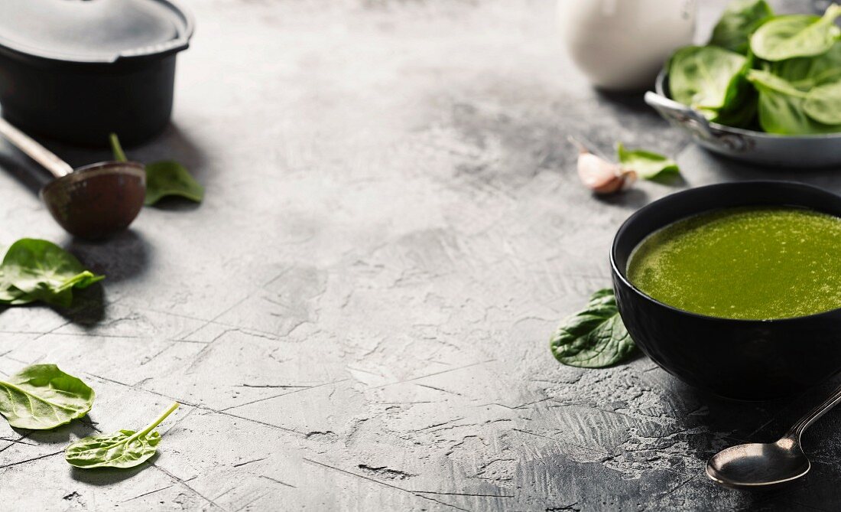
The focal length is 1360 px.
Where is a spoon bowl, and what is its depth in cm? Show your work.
Pixel: (97, 198)
Edges: (50, 210), (144, 185)
Size in the image = √((144 − 50)² + (210 − 185)²) = 97 px
Physical size ≈ 6.2 cm
Depth = focal length × physical size ÷ size in the image = 1360 × 6.2 ÷ 97 = 86.9 cm
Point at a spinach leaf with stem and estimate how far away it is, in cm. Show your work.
Pixel: (117, 447)
Edges: (67, 461), (177, 408)
Size in the image = √((177 − 67)² + (461 − 408)²) = 122 px
Physical size ≈ 6.3 cm
Depth = focal length × physical size ÷ size in the image = 1360 × 6.3 ÷ 122 = 70.2 cm
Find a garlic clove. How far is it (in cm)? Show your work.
Pixel: (603, 174)
Edges: (578, 162), (630, 185)
Size in the image = √((630 − 578)² + (185 − 162)²) = 57 px
Physical size ≈ 3.8 cm
Depth = focal length × physical size ÷ size in the image = 1360 × 3.8 ÷ 57 = 90.7 cm
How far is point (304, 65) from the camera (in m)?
1.137
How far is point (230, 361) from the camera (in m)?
0.765
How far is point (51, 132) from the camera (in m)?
0.967
